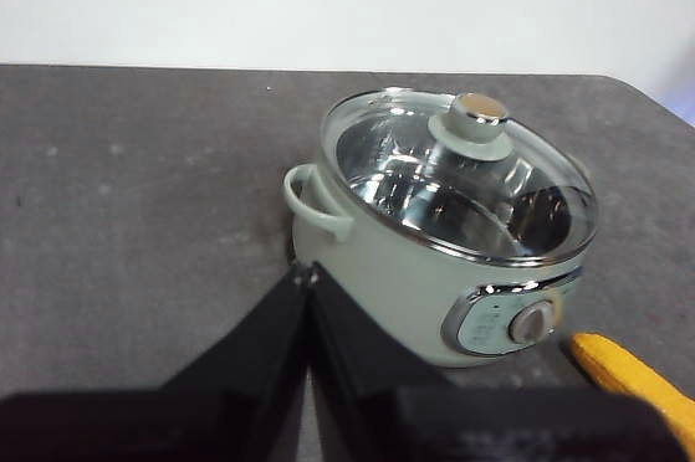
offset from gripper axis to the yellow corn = 25.7 centimeters right, 25.2 centimeters down
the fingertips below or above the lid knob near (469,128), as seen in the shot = below
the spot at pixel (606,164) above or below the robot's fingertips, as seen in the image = above
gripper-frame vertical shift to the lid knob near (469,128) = 5.4 centimeters down
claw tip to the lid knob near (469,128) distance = 33.8 centimeters
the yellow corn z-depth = 47.4 centimeters
